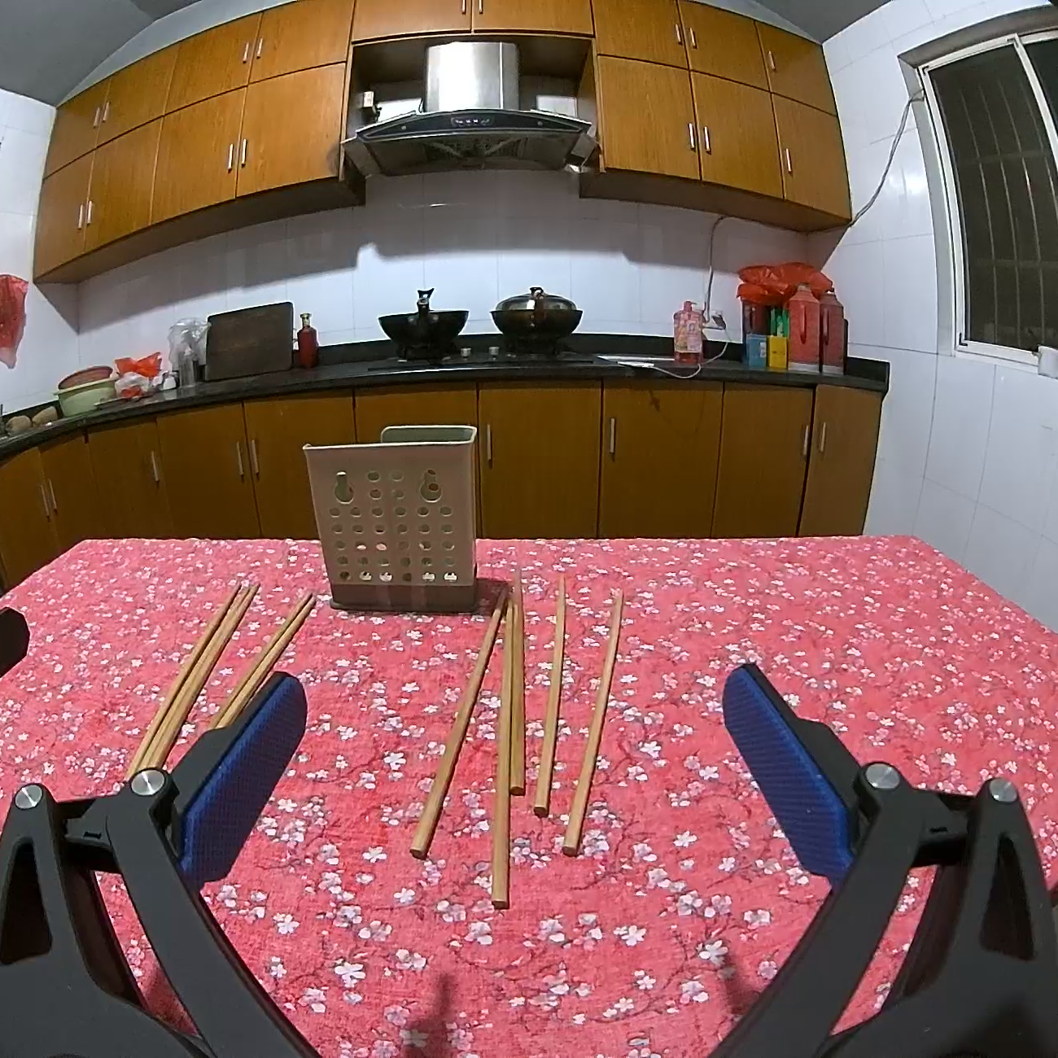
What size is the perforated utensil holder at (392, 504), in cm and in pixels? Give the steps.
True span ~ 15.6 cm
Edges: (390, 426), (390, 610)
Apparent span = 610 - 426 = 184 px
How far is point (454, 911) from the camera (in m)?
0.168
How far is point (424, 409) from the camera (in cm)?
145.7
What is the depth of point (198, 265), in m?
1.688
